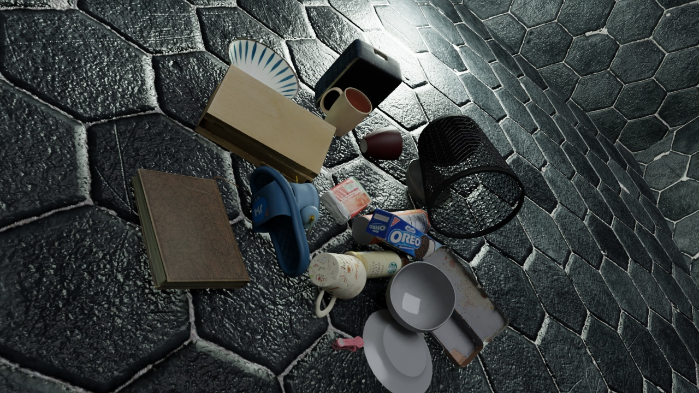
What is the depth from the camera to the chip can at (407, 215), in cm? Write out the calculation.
Edges: (351, 231), (429, 222)
Actual span parallel to the image plane ~ 17.5 cm
Span in the image = sqrt((429 - 351)**2 + (231 - 222)**2) = 79 px
Focal length ~ 500 px
Distance from the camera = focal length * actual span / span in the image = 500 * 17.5 / 79 = 110.8 cm
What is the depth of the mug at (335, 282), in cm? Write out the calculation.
Edges: (324, 252), (324, 317)
Actual span parallel to the image plane ~ 11.4 cm
Span in the image = 317 - 252 = 65 px
Distance from the camera = focal length * actual span / span in the image = 500 * 11.4 / 65 = 87.7 cm
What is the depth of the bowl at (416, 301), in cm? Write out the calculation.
Edges: (420, 261), (420, 332)
Actual span parallel to the image plane ~ 13.9 cm
Span in the image = 332 - 261 = 71 px
Distance from the camera = focal length * actual span / span in the image = 500 * 13.9 / 71 = 97.9 cm
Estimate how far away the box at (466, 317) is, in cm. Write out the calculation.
Edges: (423, 258), (488, 343)
Actual span parallel to the image plane ~ 22.0 cm
Span in the image = sqrt((488 - 423)**2 + (343 - 258)**2) = 107 px
Distance from the camera = focal length * actual span / span in the image = 500 * 22.0 / 107 = 102.8 cm
